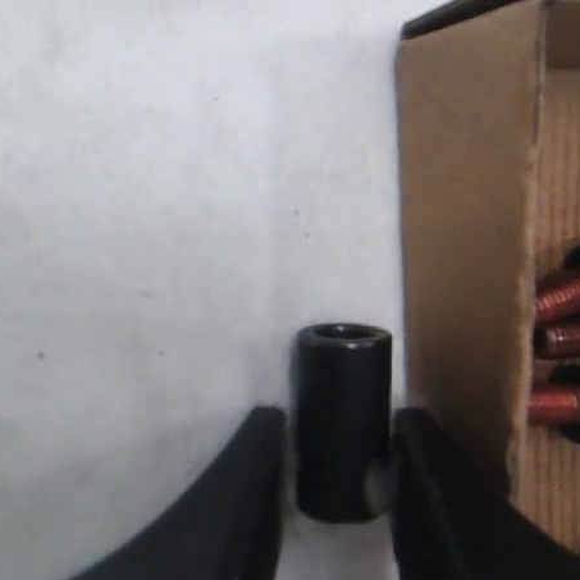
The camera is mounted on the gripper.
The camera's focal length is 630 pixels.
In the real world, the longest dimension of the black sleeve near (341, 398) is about 3.5 centimetres.
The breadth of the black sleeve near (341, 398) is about 1.7 centimetres.
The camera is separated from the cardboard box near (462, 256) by 10.5 centimetres.
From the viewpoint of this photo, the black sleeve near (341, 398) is 10.5 centimetres away.
